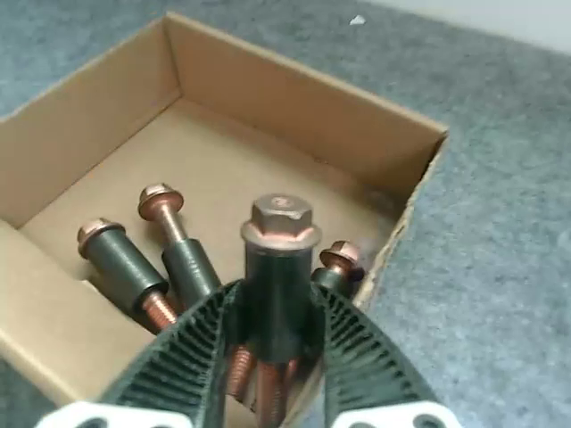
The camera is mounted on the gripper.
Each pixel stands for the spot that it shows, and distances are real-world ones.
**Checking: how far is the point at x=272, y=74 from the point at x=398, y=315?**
12.4 centimeters

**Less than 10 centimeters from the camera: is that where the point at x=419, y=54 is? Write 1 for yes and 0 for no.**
0

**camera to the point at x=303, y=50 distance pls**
27.6 centimeters

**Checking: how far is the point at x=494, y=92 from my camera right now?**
25.7 centimeters

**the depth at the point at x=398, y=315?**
17.2 centimeters

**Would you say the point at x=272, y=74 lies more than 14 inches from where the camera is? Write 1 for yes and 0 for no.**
0

